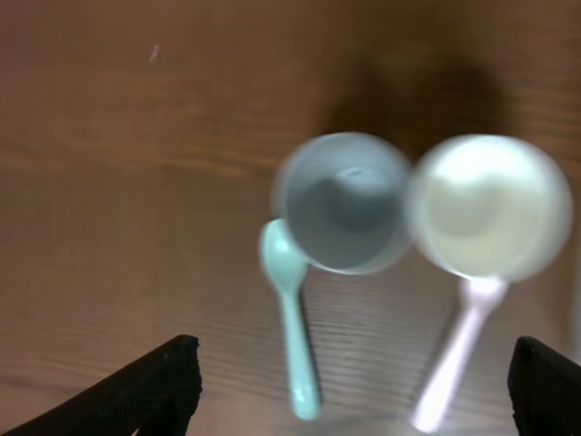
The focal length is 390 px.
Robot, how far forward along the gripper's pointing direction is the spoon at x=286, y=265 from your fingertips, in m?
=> about 0.179 metres
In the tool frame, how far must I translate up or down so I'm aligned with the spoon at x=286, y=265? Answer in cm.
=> 8.9 centimetres down
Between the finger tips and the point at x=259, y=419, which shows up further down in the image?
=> the point at x=259, y=419
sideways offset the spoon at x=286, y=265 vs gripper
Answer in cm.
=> 4.6 centimetres left
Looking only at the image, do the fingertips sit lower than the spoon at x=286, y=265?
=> yes
